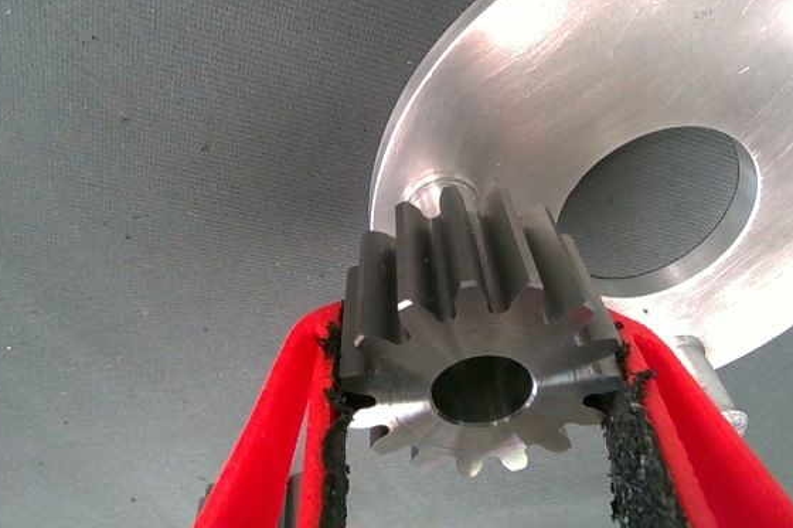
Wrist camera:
Trimming the image from the bottom edge upward, which of the silver disc at pixel 710,17 or the gear at pixel 480,333 stays visible longer?
The silver disc
Seen from the camera, does reaching the silver disc at pixel 710,17 from its left put the hand between the gear at pixel 480,333 and the silver disc at pixel 710,17?
Yes
Which is safer from a crop that removes the bottom part of the photo, the gear at pixel 480,333 or the silver disc at pixel 710,17?
The silver disc
If this photo were rotated 90 degrees clockwise, would the gear at pixel 480,333 be below or above the silver disc at pixel 710,17?
Above
